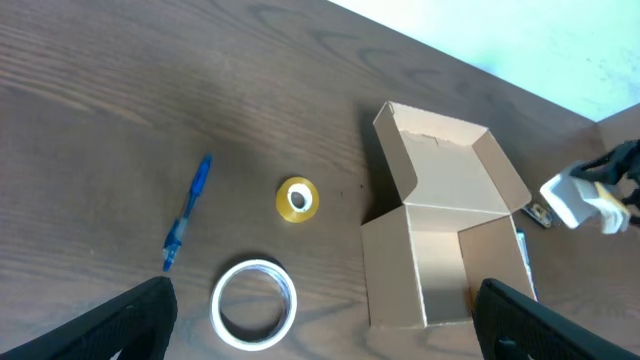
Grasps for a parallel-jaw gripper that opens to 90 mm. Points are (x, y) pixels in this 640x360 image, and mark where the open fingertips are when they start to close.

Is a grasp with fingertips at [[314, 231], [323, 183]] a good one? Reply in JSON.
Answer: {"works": false, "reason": "slips"}

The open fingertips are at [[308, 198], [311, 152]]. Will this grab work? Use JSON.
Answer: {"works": false, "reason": "finger_hits_object"}

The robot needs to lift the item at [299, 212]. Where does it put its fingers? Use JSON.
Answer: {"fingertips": [[276, 179], [315, 223]]}

